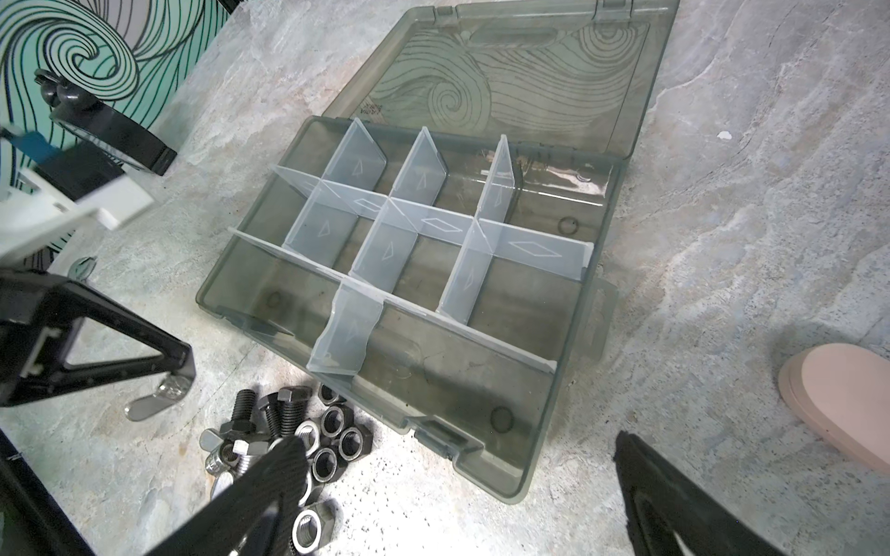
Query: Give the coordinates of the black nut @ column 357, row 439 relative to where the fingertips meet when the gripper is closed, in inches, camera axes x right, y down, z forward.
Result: [-2.9, 2.6, 5.4]
